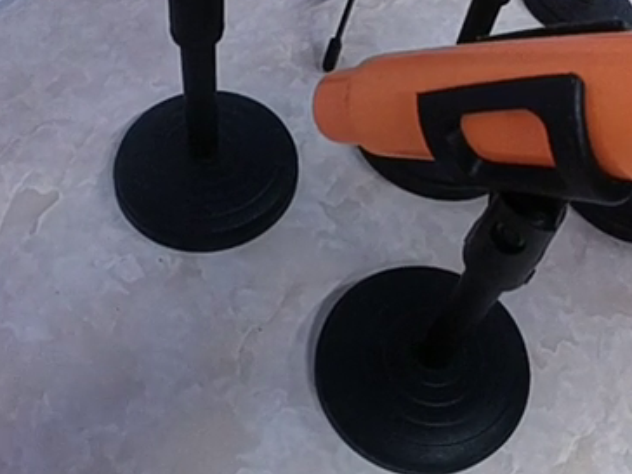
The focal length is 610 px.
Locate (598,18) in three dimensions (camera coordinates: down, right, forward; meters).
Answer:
(-0.192, 0.239, 0.468)

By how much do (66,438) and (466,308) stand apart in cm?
20.1

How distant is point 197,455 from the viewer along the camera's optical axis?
0.279 meters

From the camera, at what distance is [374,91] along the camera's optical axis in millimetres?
165

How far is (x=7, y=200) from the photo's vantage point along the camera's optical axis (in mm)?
342

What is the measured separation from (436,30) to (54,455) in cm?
39.1

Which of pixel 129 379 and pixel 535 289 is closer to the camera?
pixel 129 379

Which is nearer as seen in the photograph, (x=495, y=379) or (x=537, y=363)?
(x=495, y=379)

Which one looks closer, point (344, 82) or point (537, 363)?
point (344, 82)

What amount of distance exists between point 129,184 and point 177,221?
39mm

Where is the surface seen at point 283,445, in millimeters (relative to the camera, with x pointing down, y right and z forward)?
(100, -17, 285)

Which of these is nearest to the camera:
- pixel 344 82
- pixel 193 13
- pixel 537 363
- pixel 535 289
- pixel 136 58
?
pixel 344 82

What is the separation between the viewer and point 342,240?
347 millimetres

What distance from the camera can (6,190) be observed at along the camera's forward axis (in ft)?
1.134

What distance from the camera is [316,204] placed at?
0.358 metres

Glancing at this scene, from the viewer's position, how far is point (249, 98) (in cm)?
37.6

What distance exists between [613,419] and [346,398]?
153 mm

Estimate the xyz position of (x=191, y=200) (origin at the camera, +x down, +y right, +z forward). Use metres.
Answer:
(-0.020, -0.068, 0.334)

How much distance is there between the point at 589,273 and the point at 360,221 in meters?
0.145

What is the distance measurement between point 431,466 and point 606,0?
433 mm

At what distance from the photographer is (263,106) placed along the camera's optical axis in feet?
1.226

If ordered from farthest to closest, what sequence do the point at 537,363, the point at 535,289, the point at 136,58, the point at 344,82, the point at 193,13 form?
the point at 136,58 → the point at 535,289 → the point at 537,363 → the point at 193,13 → the point at 344,82

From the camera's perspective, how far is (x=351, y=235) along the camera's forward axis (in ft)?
1.145
